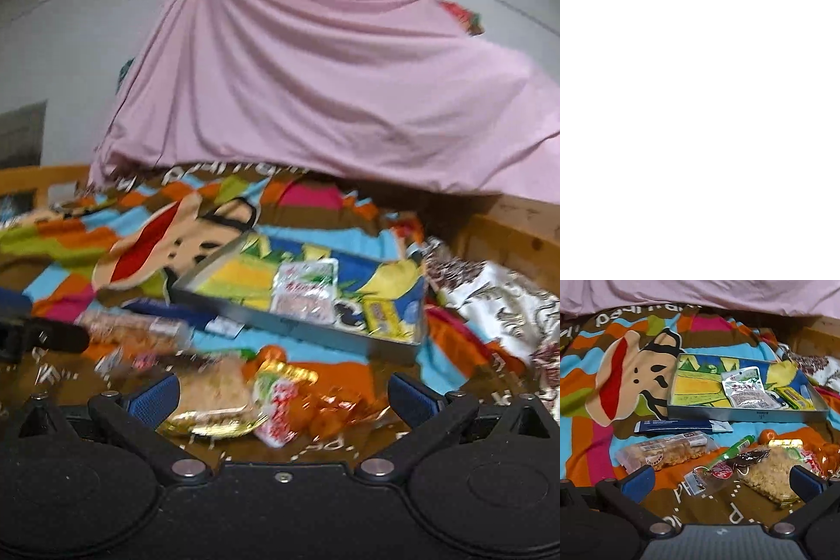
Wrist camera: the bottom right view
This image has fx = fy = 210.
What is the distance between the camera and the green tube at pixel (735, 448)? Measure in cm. 33.7 centimetres
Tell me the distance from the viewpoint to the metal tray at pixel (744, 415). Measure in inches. 16.0 inches
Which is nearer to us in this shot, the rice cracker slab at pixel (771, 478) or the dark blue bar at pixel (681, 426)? the rice cracker slab
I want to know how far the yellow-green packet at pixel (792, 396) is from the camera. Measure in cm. 48.3 centimetres
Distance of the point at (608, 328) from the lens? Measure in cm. 53.6 centimetres
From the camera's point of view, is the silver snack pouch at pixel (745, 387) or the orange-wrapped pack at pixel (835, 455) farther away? the silver snack pouch
